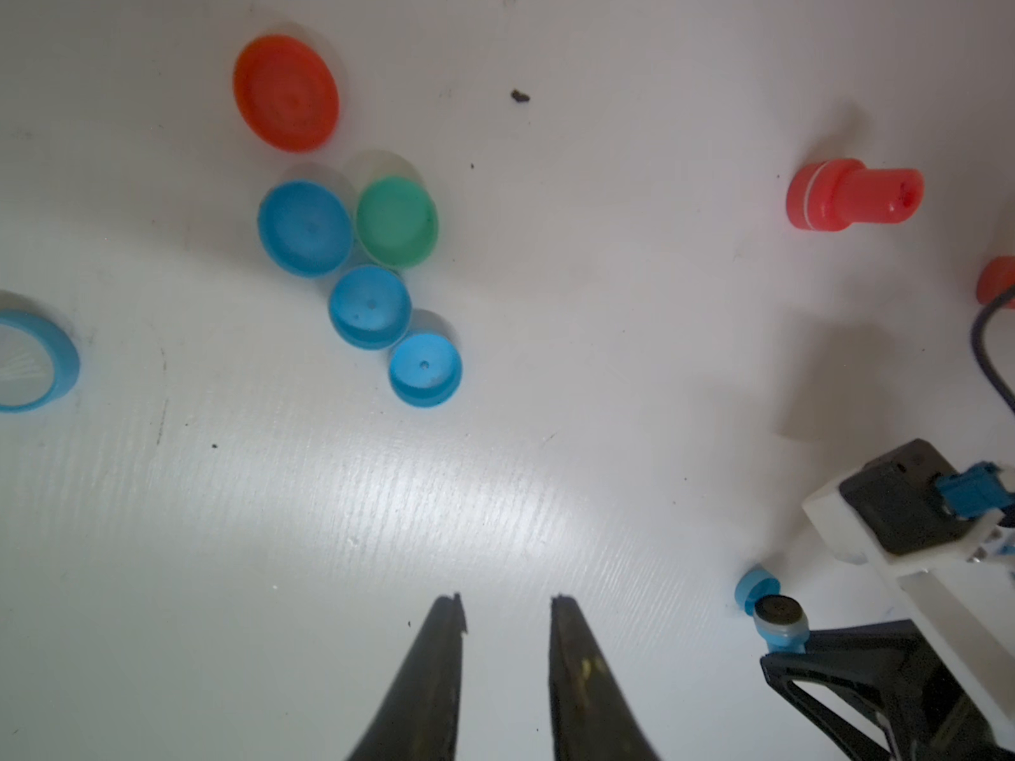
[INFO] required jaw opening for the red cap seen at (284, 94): 2.7 cm.
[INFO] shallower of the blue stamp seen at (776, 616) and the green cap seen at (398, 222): The green cap.
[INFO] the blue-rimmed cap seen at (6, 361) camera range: 11.7 cm.
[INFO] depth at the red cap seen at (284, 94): 12.1 cm.
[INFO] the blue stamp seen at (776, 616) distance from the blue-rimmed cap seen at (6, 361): 34.3 cm.
